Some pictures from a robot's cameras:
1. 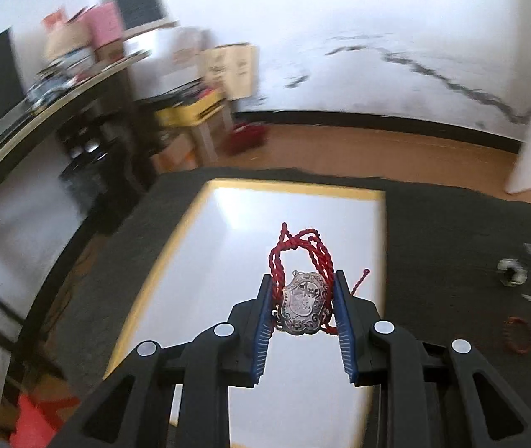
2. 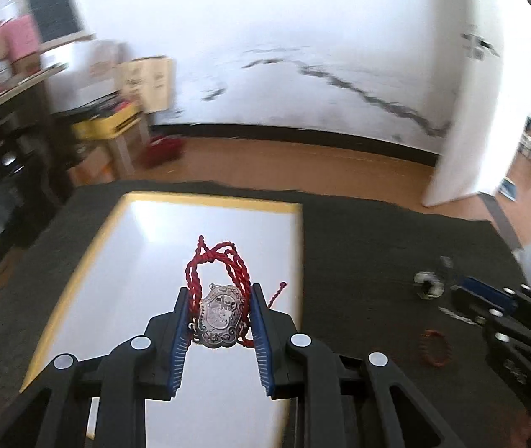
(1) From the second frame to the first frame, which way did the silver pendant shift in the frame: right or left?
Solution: right
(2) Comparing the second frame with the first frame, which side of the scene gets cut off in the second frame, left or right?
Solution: left
